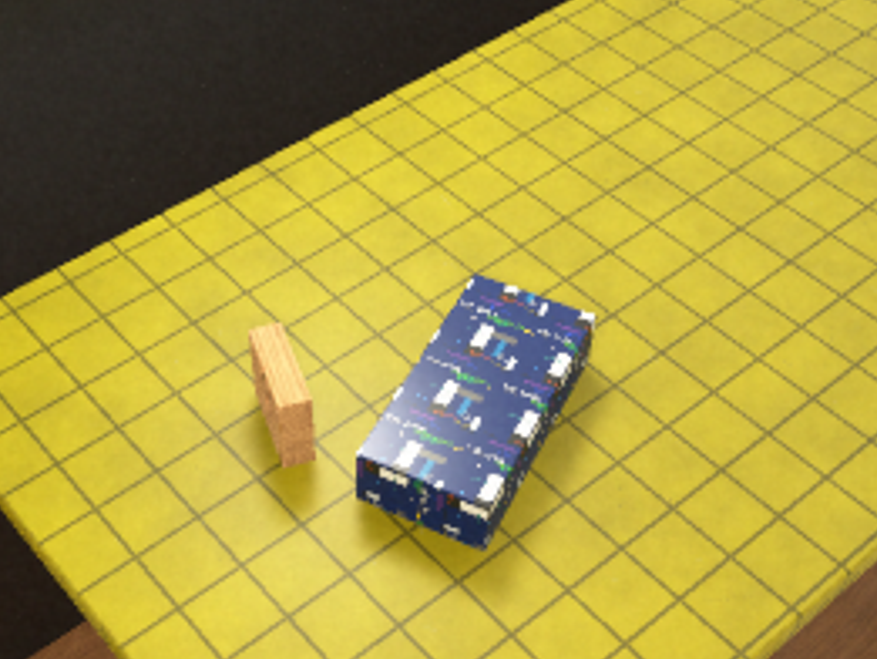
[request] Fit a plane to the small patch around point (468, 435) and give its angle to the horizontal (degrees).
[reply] 0
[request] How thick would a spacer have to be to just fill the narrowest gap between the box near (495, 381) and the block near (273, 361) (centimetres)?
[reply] 4
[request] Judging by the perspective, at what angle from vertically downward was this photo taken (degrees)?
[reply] 43
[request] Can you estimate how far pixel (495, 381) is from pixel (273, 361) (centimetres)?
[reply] 16
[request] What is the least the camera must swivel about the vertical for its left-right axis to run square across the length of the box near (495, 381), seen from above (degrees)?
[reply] 23
